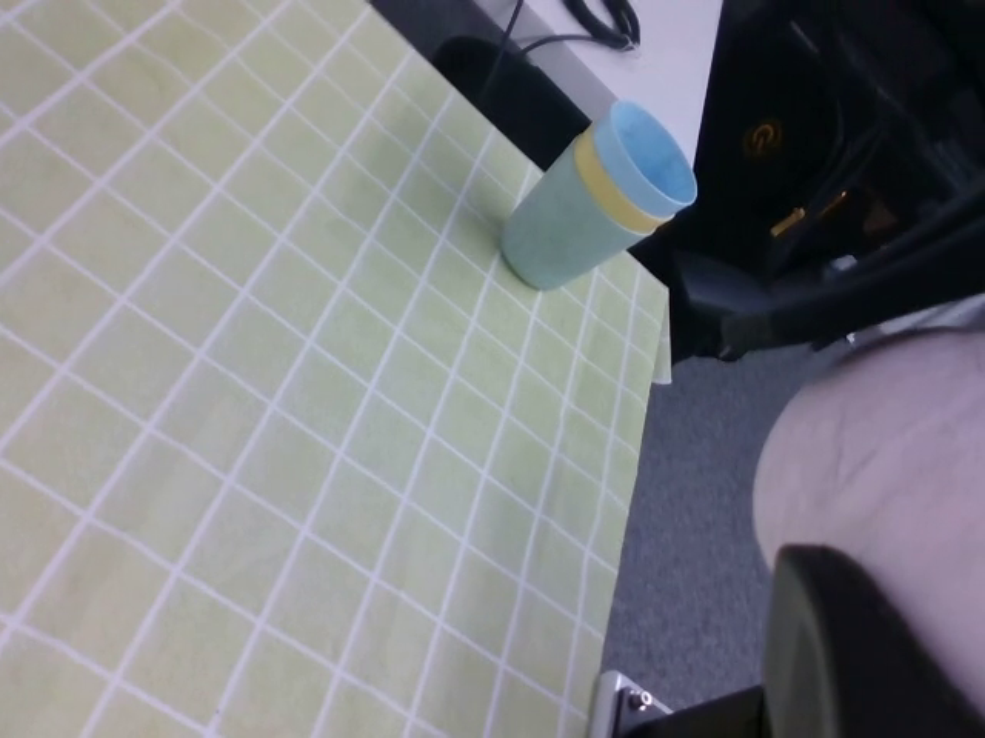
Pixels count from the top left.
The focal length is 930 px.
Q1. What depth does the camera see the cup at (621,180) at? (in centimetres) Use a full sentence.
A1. In this image, the depth of the cup at (621,180) is roughly 51.7 centimetres.

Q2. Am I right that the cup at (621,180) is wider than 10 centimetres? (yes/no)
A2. No

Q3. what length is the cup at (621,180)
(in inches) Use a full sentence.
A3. The actual length of the cup at (621,180) is close to 4.8 inches.

